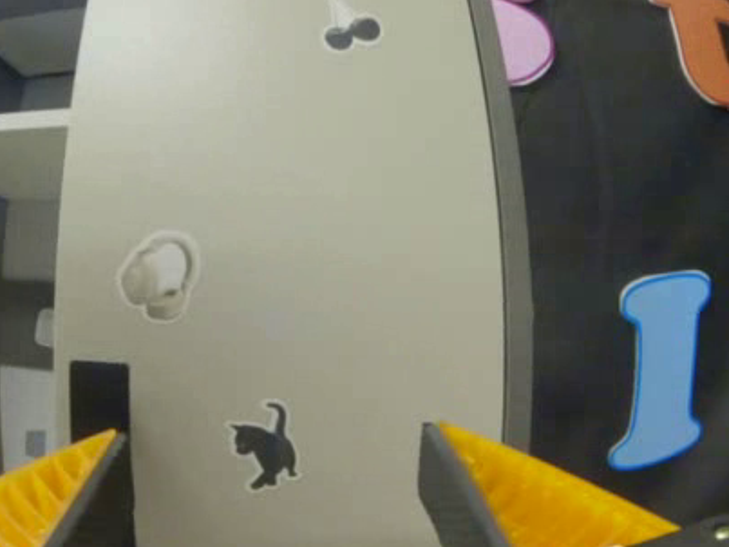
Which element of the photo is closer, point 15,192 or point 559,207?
point 15,192

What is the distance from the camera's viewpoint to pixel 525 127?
72.8 centimetres

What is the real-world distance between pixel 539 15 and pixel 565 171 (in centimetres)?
25.8

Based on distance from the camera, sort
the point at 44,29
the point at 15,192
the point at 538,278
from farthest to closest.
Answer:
the point at 538,278, the point at 15,192, the point at 44,29

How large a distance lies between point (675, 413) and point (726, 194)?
361 millimetres

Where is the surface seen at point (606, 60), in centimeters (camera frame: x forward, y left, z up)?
(73.3, -36.1, 32.7)

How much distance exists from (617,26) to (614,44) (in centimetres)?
3.8

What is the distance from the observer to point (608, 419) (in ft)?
2.435

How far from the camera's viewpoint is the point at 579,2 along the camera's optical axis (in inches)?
28.82

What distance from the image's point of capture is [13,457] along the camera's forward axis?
2.019ft

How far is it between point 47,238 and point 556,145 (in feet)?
2.189

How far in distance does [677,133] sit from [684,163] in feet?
0.167

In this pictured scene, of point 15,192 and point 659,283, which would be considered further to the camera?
point 659,283

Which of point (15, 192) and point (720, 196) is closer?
point (15, 192)

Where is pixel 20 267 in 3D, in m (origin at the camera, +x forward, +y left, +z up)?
(0.623, 0.419, -0.003)

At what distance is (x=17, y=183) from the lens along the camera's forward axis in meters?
0.544

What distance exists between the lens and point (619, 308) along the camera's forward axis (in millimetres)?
738

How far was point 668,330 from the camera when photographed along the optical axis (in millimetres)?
742

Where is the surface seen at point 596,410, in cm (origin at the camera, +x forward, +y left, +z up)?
(74.0, -32.2, -21.9)

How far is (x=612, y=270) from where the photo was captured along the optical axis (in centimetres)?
73.7

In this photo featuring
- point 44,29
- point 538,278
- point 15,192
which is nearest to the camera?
point 44,29

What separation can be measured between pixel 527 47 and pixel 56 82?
25.12 inches

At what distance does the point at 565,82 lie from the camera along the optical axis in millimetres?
730
